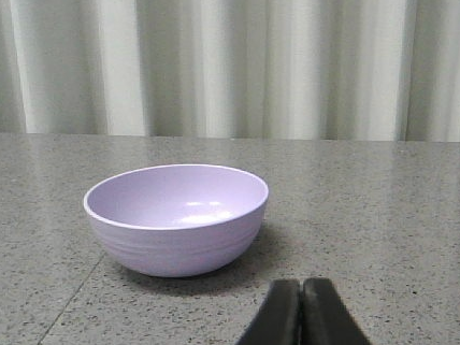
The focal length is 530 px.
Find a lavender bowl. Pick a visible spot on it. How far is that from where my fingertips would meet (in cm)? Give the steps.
Where the fingertips would meet: pixel (304, 317), depth ≈ 12.0 cm
Lavender bowl: pixel (211, 202), depth ≈ 45.7 cm
Ahead = object depth - fingertip depth = 45.7 - 12.0 = 33.7 cm
Right of the fingertips ≈ -7.9 cm
Down from the fingertips ≈ -1.5 cm
Total distance = √(ahead² + right² + down²) = √(33.7² + (-7.9)² + (-1.5)²) = 34.6 cm
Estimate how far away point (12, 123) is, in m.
0.819
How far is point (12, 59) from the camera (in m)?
0.780
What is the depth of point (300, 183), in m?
0.600
